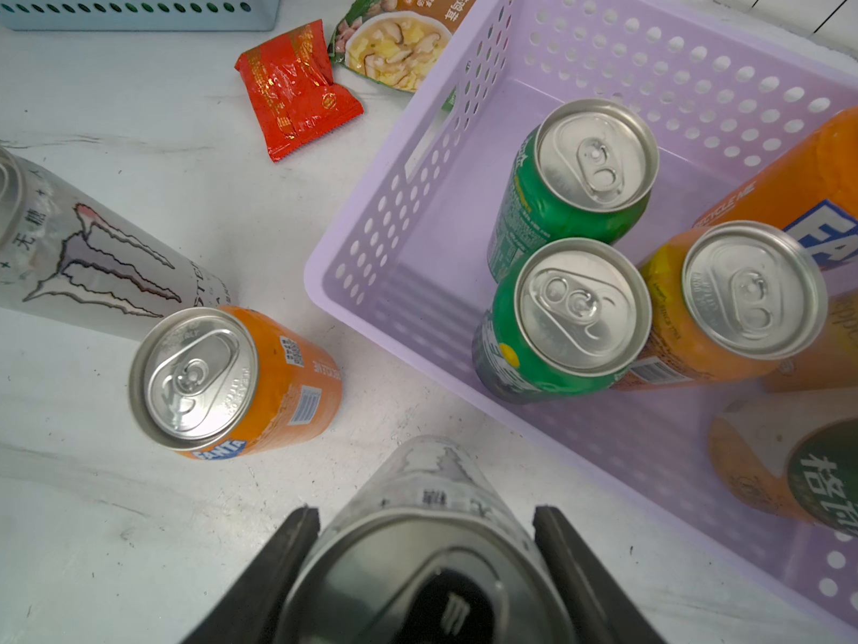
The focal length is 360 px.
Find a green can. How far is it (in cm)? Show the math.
Position in the image: (584, 170)
Edges: (509, 177), (638, 218)
Span in pixels = √((638 - 509)² + (218 - 177)²) = 135 px
True span ≈ 6.2 cm
Distance from the camera = focal length · true span / span in pixels = 360 · 6.2 / 135 = 16.5 cm
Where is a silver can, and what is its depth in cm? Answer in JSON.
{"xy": [30, 249], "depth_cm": 13.6}
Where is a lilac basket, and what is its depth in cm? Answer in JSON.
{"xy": [731, 99], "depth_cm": 23.7}
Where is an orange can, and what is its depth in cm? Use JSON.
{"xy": [234, 387], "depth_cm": 14.8}
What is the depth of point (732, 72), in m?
0.224
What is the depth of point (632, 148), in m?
0.166
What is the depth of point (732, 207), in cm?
22.4
